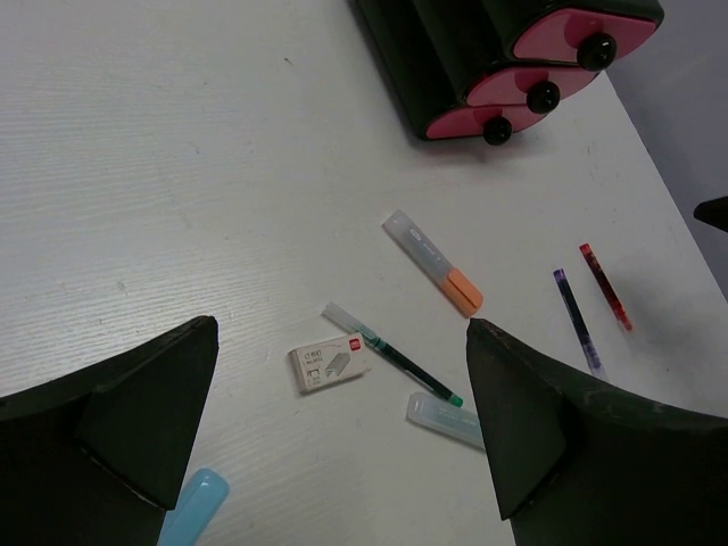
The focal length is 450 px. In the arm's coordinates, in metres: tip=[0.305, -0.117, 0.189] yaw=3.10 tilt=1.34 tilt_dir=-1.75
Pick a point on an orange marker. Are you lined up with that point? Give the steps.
Orange marker: at (407, 236)
Spot straight below the gripper: (221, 399)
Gap right in the picture ≈ 0.142 m
Gap up in the picture ≈ 0.150 m
Picture right, in the arm's axes = (cos(yaw), sin(yaw)) = (cos(3.10), sin(3.10)) = (-0.999, 0.042)
Picture up, in the arm's axes = (-sin(yaw), cos(yaw)) = (-0.042, -0.999)
Move = gap right · picture right + gap up · picture up = 0.142 · (-0.999, 0.042) + 0.150 · (-0.042, -0.999) = (-0.148, -0.144) m
New position = tip + move = (0.305, -0.117) + (-0.148, -0.144) = (0.157, -0.261) m
Length of the move = √((-0.148)² + (-0.144)²) = 0.206 m
Lined up (within 0.02 m)? 0.206 ≥ 0.02, so no
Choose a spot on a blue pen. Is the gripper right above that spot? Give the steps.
Blue pen: at (587, 346)
Spot straight below the gripper: (221, 399)
Gap right in the picture ≈ 0.374 m
Gap up in the picture ≈ 0.080 m
Picture right, in the arm's axes = (cos(yaw), sin(yaw)) = (cos(3.10), sin(3.10)) = (-0.999, 0.042)
Picture up, in the arm's axes = (-sin(yaw), cos(yaw)) = (-0.042, -0.999)
Move = gap right · picture right + gap up · picture up = 0.374 · (-0.999, 0.042) + 0.080 · (-0.042, -0.999) = (-0.377, -0.064) m
New position = tip + move = (0.305, -0.117) + (-0.377, -0.064) = (-0.072, -0.181) m
Length of the move = √((-0.377)² + (-0.064)²) = 0.382 m
Lined up (within 0.02 m)? 0.382 ≥ 0.02, so no
